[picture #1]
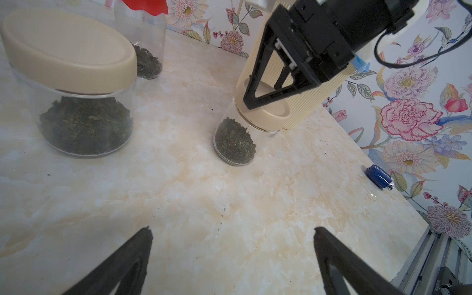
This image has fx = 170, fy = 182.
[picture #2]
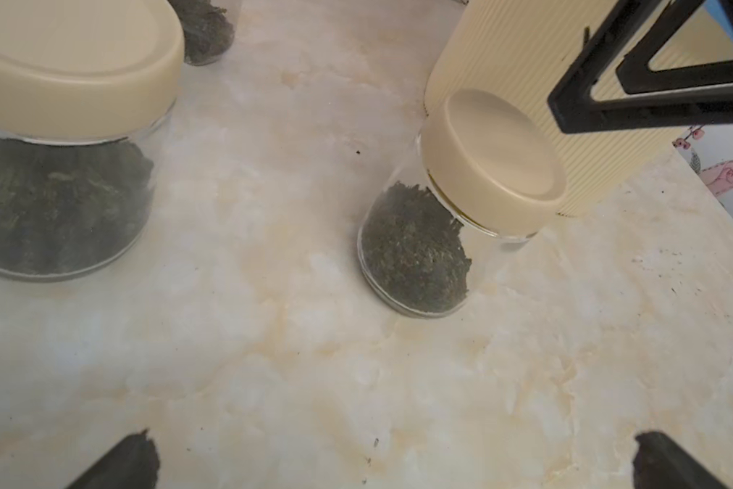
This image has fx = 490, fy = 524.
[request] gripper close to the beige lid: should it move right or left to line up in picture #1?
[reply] left
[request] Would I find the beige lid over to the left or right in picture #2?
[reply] left
